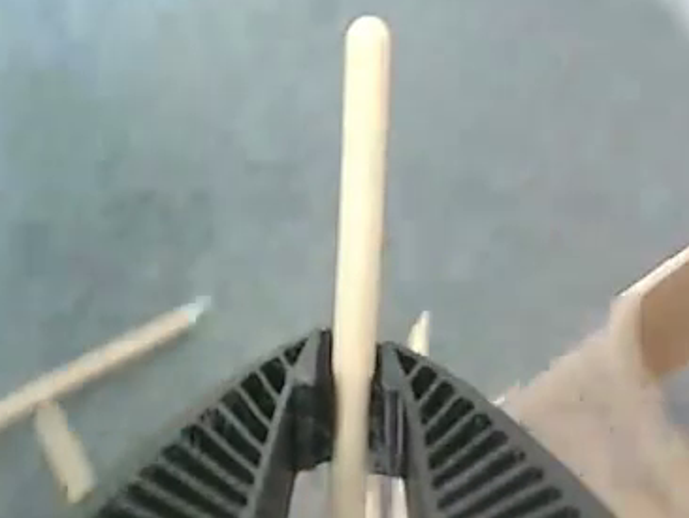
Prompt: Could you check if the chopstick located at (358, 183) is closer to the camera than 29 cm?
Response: yes

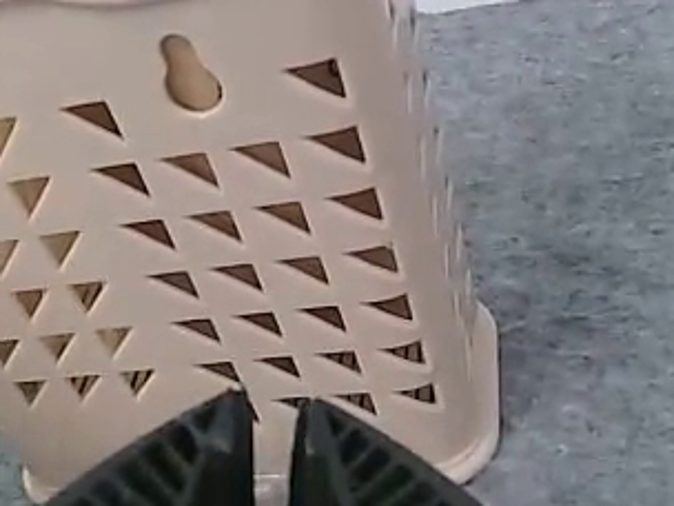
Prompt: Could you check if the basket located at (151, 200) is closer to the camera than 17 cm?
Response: no

